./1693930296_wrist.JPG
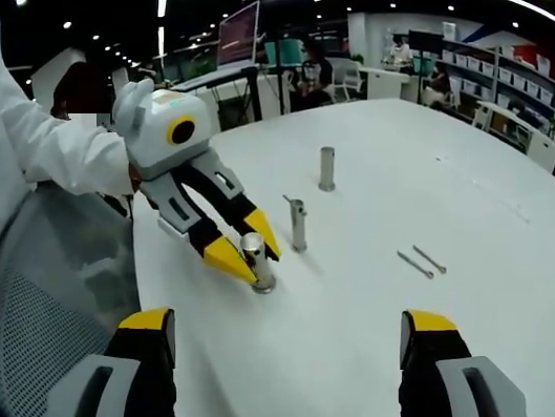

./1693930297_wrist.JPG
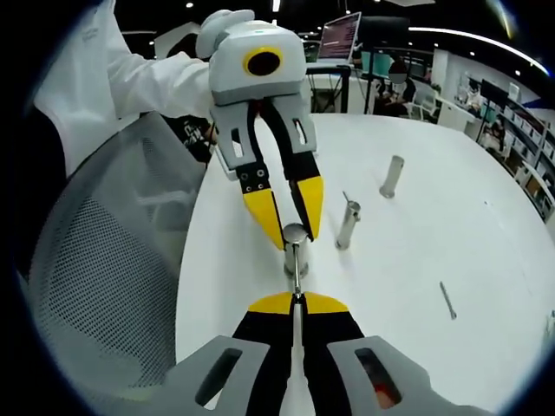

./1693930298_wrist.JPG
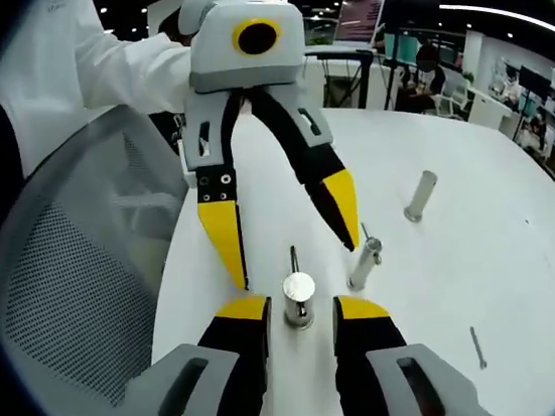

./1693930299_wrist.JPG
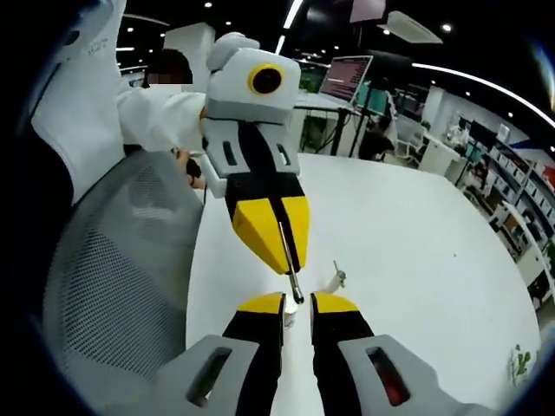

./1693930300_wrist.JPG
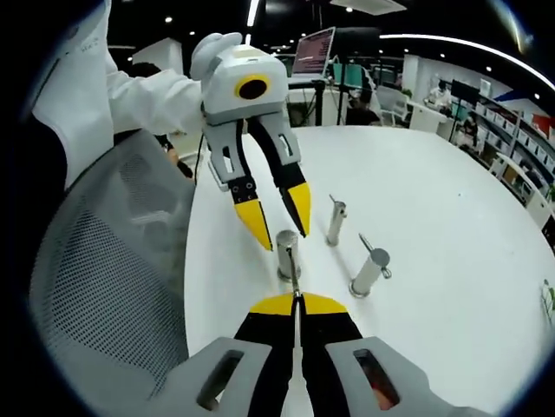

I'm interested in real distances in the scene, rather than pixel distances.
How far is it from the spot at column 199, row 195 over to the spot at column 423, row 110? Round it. Around 3.73 meters.
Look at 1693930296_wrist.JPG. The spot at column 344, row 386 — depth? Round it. The spot at column 344, row 386 sits about 0.13 meters away.
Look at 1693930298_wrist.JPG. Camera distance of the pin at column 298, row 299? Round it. Estimated at 0.11 meters.
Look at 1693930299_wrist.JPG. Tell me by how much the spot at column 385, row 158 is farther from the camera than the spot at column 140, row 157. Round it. It's 1.98 meters farther away.
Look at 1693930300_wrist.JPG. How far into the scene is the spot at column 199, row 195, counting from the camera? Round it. Looks like 0.32 meters.
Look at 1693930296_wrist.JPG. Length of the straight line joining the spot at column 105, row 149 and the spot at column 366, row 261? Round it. I get 0.31 meters.
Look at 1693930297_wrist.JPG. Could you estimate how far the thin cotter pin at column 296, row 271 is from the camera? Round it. 0.13 meters.
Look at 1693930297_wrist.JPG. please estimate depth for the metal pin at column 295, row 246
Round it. It's roughly 0.13 meters from the lens.
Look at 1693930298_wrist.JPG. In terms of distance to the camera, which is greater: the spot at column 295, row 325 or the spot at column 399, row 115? the spot at column 399, row 115
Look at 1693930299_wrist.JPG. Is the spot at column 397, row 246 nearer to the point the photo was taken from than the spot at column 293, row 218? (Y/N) N.
